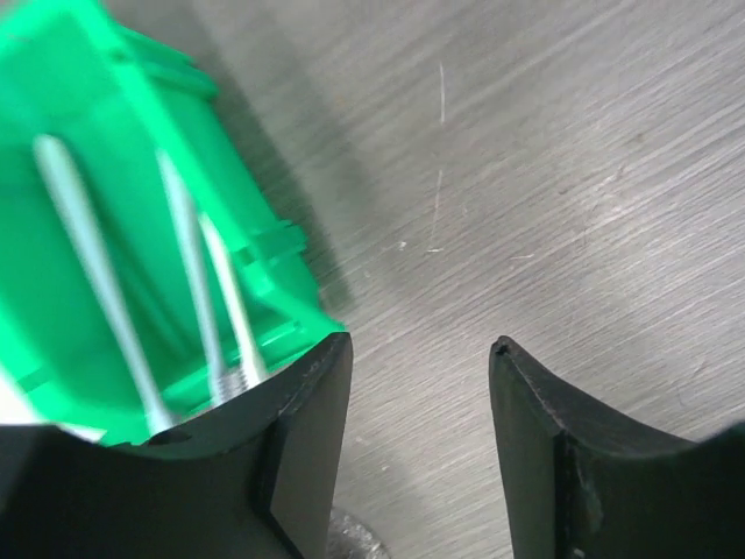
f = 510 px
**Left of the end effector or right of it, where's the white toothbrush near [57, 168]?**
left

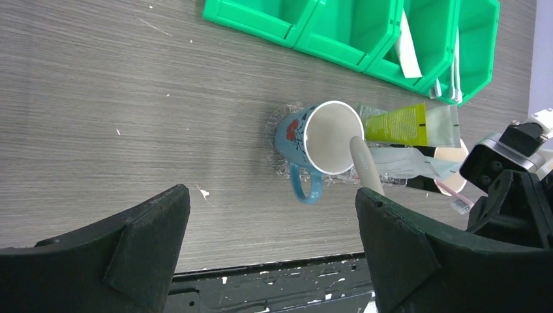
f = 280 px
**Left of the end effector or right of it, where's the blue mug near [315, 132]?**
right

